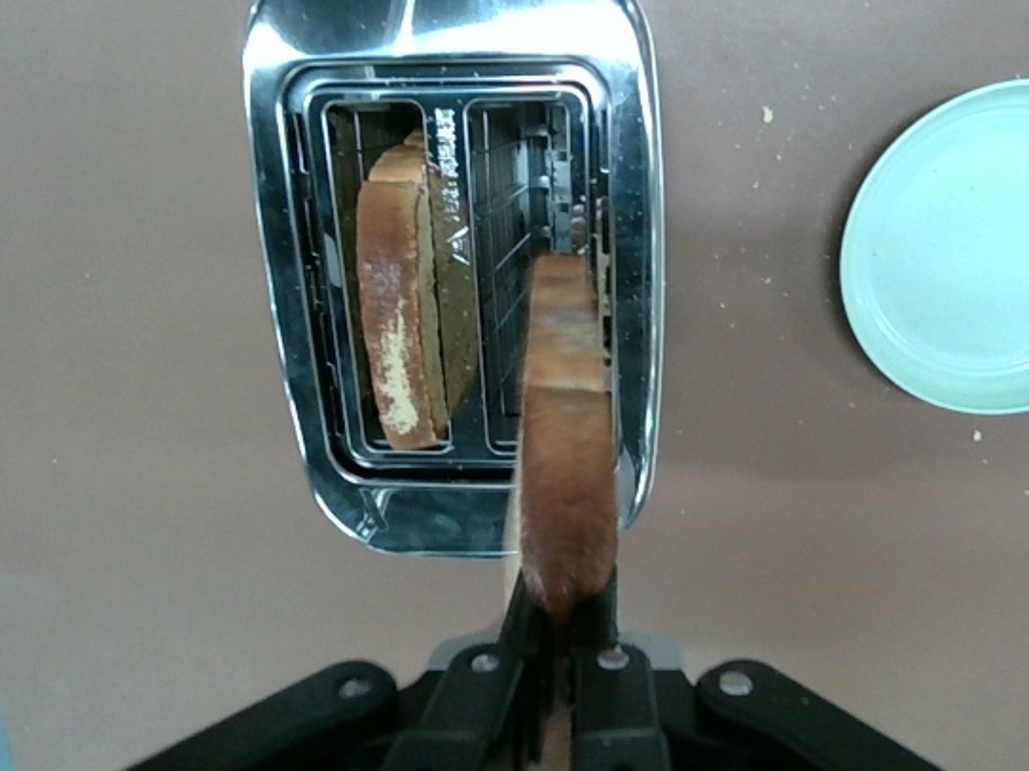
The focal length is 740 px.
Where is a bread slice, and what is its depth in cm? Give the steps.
Pixel: (565, 430)
Endpoints: (520, 438), (614, 438)
Span in pixels = 614 − 520 = 94 px
Physical span ≈ 1.8 cm
Depth = focal length × physical span / span in pixels = 740 × 1.8 / 94 = 14.2 cm
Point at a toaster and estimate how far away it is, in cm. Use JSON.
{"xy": [304, 222], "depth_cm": 27.6}
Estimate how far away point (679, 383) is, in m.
0.482
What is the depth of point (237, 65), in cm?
43.3
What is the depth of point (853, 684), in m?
0.549
